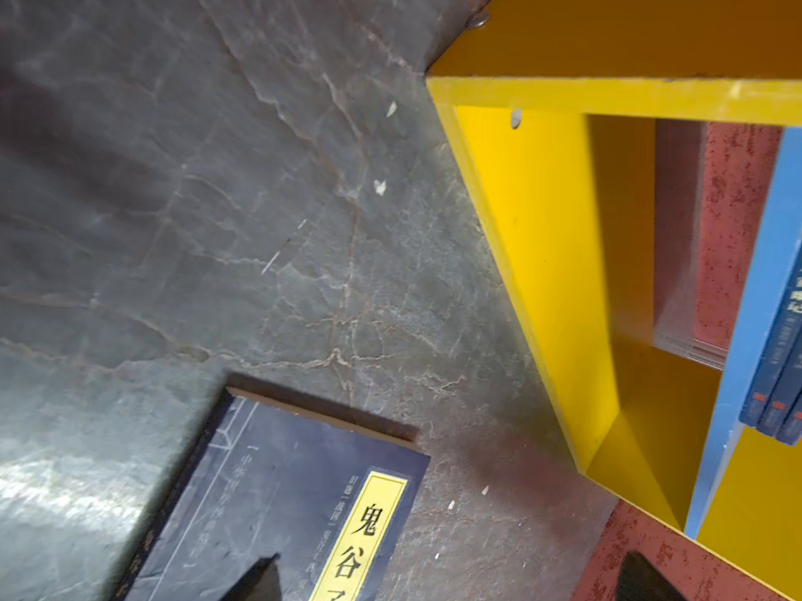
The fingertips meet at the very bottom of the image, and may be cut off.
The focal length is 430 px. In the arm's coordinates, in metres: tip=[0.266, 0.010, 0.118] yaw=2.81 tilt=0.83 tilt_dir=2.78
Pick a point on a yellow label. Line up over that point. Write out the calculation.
Yellow label: pixel (338, 586)
Spot straight below the gripper: (225, 382)
Offset right in the picture ≈ 0.023 m
Offset up in the picture ≈ -0.128 m
Picture right, in the arm's axes = (cos(yaw), sin(yaw)) = (cos(2.81), sin(2.81)) = (-0.946, 0.326)
Picture up, in the arm's axes = (-sin(yaw), cos(yaw)) = (-0.326, -0.946)
Move = offset right * picture right + offset up * picture up = 0.023 * (-0.946, 0.326) + (-0.128) * (-0.326, -0.946) = (0.020, 0.129) m
New position = tip + move = (0.266, 0.010) + (0.020, 0.129) = (0.286, 0.139) m
Length of the move = sqrt(0.020^2 + 0.129^2) = 0.131 m
Lined up before moving (within 0.02 m)? 0.131 >= 0.02, so no
